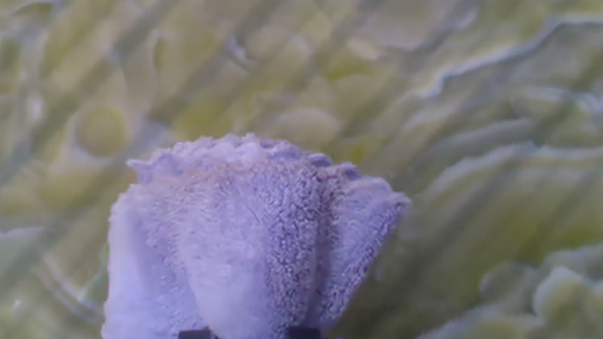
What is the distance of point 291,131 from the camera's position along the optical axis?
0.343 m

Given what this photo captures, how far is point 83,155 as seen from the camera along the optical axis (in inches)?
12.80

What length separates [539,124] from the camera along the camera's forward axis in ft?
1.207

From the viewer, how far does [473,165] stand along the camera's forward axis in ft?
1.188

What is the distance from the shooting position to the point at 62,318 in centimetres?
32.5

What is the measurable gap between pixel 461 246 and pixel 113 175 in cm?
19.6

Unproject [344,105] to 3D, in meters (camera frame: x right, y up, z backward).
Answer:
(0.023, 0.035, -0.349)

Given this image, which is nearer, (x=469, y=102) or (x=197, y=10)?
(x=197, y=10)

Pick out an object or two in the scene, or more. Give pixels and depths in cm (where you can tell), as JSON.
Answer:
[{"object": "cloth", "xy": [235, 247]}, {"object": "table", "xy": [508, 129], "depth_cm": 36.5}]

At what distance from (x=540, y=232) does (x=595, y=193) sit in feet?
0.129

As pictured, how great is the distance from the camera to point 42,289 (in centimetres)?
32.3

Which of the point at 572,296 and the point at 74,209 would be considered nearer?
the point at 74,209

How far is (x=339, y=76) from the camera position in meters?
0.348

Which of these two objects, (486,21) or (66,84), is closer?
(66,84)

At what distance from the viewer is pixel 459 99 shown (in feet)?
1.180

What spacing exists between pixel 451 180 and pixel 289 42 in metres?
0.119

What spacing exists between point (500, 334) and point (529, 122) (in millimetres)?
121

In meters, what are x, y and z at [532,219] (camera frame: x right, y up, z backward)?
(0.131, -0.028, -0.369)
